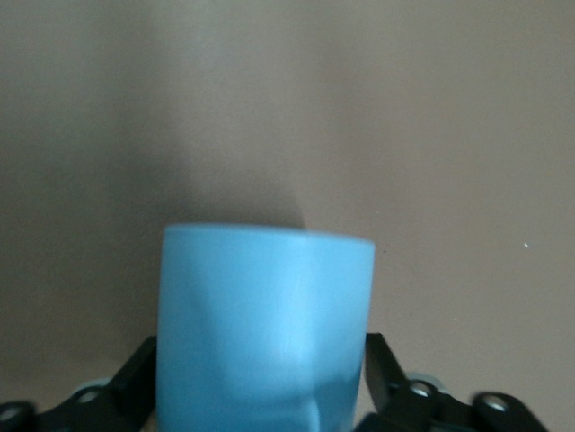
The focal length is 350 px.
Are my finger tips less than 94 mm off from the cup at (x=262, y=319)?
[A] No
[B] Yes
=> [B]
